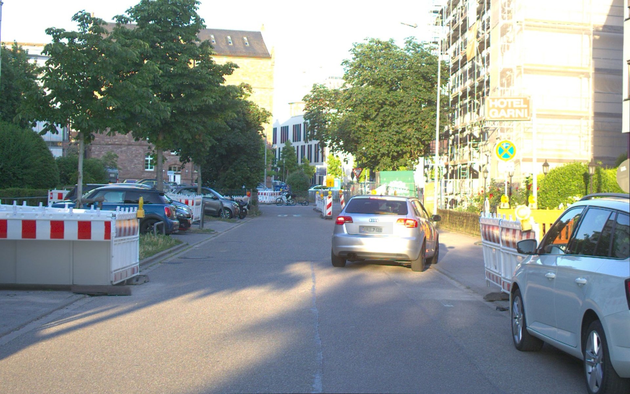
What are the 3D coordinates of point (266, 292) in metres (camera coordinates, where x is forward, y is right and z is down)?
(15.73, -0.65, 1.37)

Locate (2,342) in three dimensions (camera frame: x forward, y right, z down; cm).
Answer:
(1048, -289, 138)

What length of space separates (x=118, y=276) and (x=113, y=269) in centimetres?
238

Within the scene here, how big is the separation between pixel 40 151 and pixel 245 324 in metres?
34.7

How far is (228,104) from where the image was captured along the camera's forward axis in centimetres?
3793

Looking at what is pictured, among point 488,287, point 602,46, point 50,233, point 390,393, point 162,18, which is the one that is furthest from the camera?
point 602,46

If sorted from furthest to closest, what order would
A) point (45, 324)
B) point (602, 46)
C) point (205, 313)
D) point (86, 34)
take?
point (602, 46), point (86, 34), point (205, 313), point (45, 324)

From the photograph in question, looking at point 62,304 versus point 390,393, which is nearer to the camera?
point 390,393

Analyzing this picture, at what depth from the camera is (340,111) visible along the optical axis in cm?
6602

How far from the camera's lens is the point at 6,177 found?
134 feet

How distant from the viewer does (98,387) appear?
8227 millimetres

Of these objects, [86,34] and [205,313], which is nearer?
[205,313]

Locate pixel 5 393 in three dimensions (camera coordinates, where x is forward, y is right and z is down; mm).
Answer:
(8062, -2203, 1427)

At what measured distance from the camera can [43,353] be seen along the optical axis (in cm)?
982

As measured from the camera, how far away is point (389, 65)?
6508cm

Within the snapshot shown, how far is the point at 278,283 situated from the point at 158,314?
14.9 ft

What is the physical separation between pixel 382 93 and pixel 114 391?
187 ft

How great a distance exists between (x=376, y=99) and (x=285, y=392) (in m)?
57.6

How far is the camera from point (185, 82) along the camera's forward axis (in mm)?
37033

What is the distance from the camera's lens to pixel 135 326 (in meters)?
11.7

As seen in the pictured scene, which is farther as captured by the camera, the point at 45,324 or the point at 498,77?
the point at 498,77

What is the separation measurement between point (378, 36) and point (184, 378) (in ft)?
198

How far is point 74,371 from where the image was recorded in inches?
354
